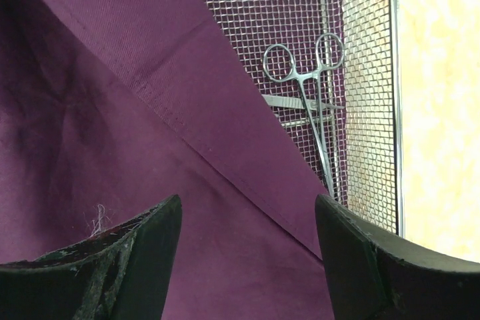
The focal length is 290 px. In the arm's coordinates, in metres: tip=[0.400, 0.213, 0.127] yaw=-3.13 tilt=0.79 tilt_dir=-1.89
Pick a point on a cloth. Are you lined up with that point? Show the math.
Cloth: pixel (125, 119)
Where the gripper would land if lowered straight down: (212, 171)
Offset right in the picture ~ -0.065 m
Offset up in the picture ~ 0.043 m
Picture right, in the arm's axes = (cos(yaw), sin(yaw)) = (cos(-3.13), sin(-3.13)) = (-1.000, -0.012)
Picture up, in the arm's axes = (-sin(yaw), cos(yaw)) = (0.012, -1.000)
Move = offset right * picture right + offset up * picture up = -0.065 * (-1.000, -0.012) + 0.043 * (0.012, -1.000) = (0.066, -0.042) m
Target = tip + move = (0.400, 0.213) + (0.066, -0.042) = (0.466, 0.171) m
Length of the move = sqrt(0.066**2 + (-0.042)**2) = 0.078 m
Lined up (within 0.02 m)? 0.078 >= 0.02, so no
